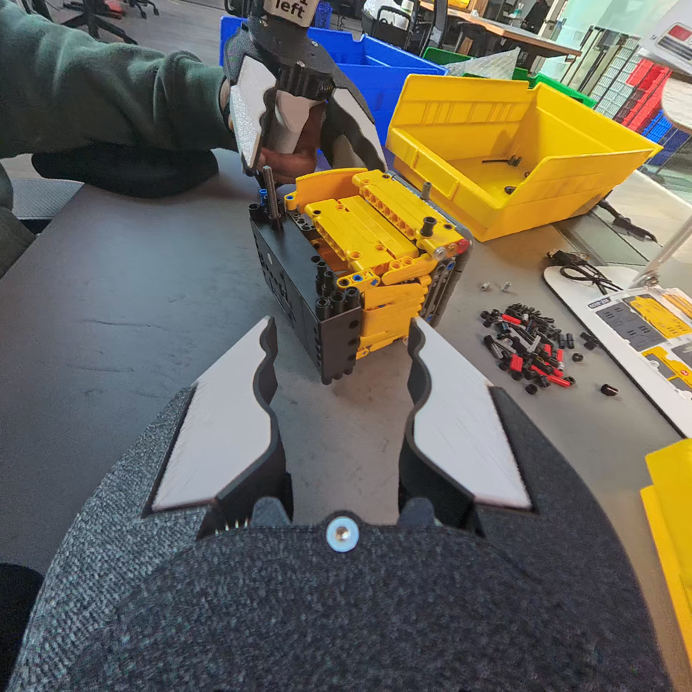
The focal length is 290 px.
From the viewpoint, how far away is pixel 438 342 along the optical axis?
4.39 inches

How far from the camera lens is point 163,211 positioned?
0.945 feet

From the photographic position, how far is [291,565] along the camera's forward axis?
4.7cm

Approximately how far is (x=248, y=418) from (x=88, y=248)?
0.27 metres

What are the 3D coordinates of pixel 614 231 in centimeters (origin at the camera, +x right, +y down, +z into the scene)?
(41.3, -17.7, 44.7)

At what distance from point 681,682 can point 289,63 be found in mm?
438

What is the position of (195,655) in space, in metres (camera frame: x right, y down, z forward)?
(-0.020, 0.042, 0.039)

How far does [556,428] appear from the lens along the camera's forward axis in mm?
212

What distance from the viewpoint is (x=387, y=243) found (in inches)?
6.45

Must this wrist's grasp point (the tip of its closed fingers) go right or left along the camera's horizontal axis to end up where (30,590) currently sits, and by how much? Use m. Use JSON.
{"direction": "left", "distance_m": 0.124}

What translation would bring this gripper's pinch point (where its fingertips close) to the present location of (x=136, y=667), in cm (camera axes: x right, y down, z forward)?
(-2.7, 5.6, -11.5)

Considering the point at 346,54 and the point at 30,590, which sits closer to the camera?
the point at 30,590

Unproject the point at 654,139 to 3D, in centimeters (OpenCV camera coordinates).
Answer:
(361.3, -241.9, 339.8)

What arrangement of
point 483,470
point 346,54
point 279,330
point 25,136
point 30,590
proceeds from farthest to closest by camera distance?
point 346,54 → point 25,136 → point 279,330 → point 30,590 → point 483,470

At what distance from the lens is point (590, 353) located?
10.57 inches

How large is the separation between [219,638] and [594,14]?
6598mm

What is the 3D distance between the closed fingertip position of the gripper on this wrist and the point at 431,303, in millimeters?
72

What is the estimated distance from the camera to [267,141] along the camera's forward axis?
0.888 feet

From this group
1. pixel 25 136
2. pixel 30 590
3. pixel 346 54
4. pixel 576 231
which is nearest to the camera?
pixel 30 590

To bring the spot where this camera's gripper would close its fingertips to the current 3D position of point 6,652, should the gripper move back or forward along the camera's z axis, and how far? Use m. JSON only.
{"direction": "back", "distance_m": 0.054}

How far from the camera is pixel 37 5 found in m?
2.28

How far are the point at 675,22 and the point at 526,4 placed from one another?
6.79m

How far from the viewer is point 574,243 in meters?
0.40

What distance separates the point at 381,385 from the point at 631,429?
19.6cm

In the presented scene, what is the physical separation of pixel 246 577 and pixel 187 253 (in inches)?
10.71

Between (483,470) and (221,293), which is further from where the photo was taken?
(221,293)

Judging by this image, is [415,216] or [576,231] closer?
[415,216]
